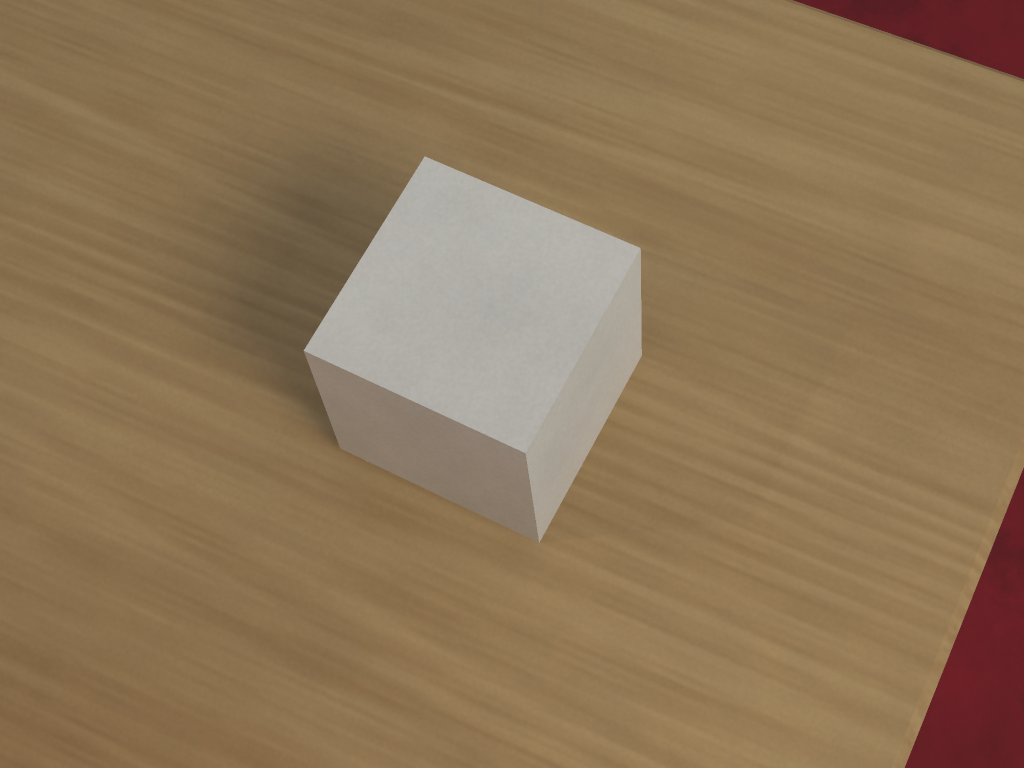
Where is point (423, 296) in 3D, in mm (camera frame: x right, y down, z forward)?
(-14, -14, 313)

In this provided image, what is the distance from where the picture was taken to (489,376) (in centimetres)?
30.6

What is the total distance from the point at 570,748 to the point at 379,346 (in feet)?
0.24

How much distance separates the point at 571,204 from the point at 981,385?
0.08 m

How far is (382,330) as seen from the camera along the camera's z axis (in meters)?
0.31

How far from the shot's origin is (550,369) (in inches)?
12.04

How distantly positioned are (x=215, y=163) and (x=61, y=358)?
49 millimetres

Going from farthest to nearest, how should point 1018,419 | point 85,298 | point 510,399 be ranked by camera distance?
point 85,298 > point 1018,419 > point 510,399

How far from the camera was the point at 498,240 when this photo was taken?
316 mm

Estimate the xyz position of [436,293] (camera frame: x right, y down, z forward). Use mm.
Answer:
(-12, -15, 313)

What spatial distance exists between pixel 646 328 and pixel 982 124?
0.08 metres

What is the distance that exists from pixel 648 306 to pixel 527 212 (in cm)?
4.5

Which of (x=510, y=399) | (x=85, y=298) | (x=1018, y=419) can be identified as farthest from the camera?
(x=85, y=298)

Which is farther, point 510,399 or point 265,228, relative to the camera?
point 265,228

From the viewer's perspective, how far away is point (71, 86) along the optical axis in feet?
1.26

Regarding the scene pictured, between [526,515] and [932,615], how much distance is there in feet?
0.23

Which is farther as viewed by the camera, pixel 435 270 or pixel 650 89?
pixel 650 89

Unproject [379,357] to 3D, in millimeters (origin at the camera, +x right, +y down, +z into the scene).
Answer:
(-21, -4, 309)

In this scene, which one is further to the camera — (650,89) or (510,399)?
(650,89)

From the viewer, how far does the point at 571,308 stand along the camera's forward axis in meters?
0.31

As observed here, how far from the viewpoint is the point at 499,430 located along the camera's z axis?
0.991 feet

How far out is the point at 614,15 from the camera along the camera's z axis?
38.3 centimetres

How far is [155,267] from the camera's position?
0.36 m
